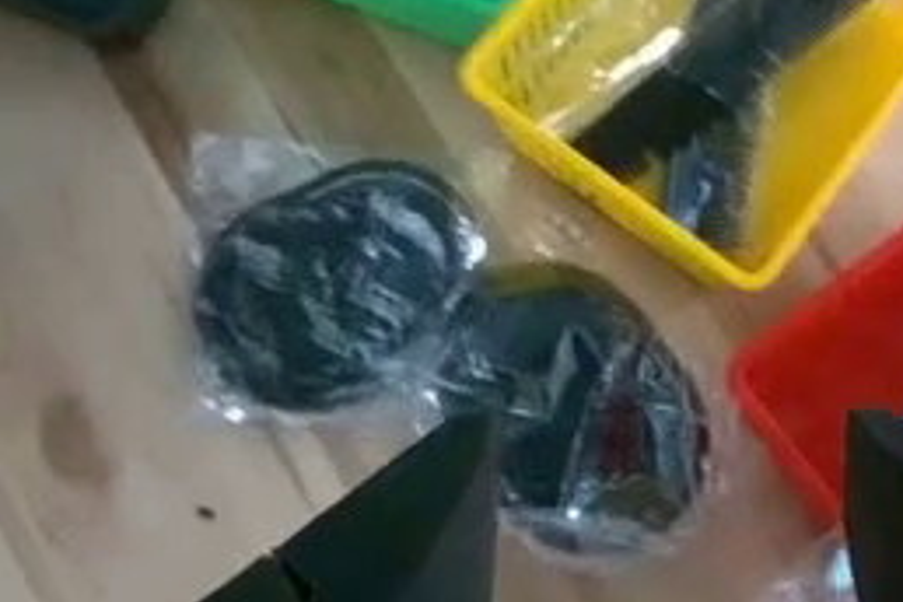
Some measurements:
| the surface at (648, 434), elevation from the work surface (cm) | 1.8 |
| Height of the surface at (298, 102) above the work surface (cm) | 0.0 |
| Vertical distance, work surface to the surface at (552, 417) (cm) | 1.9 |
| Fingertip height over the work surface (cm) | 25.8 |
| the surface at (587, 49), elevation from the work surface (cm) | 2.3 |
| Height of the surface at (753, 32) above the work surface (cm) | 1.6 |
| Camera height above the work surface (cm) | 36.6 |
